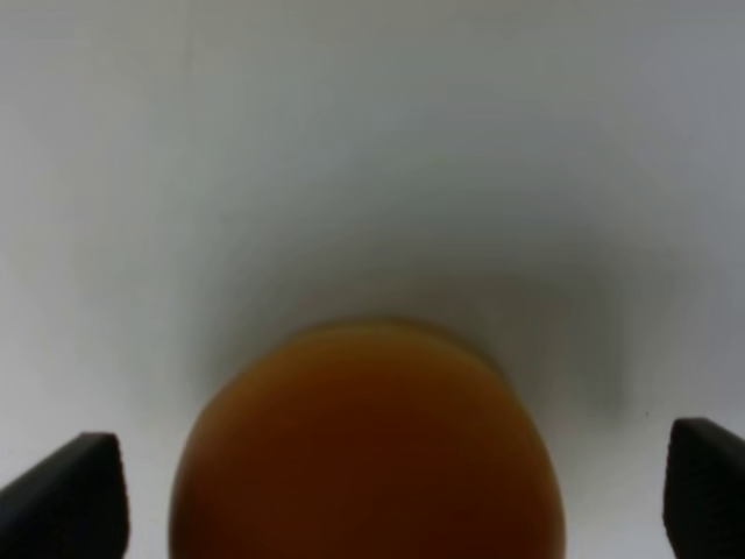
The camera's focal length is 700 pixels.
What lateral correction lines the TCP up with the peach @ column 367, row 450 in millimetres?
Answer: 5 mm left
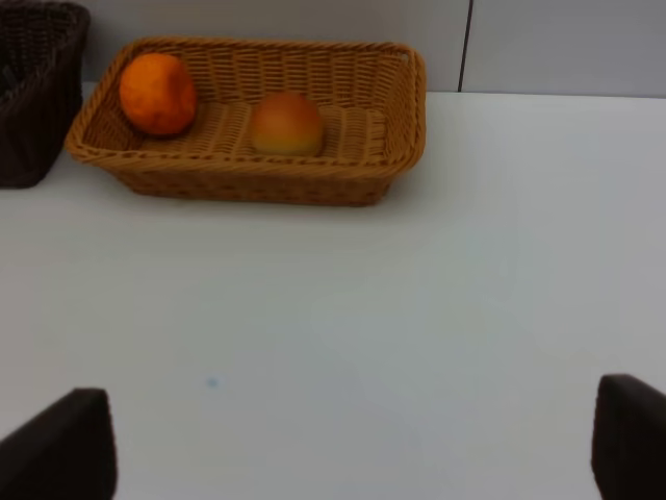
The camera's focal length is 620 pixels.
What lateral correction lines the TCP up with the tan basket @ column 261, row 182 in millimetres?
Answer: 60 mm left
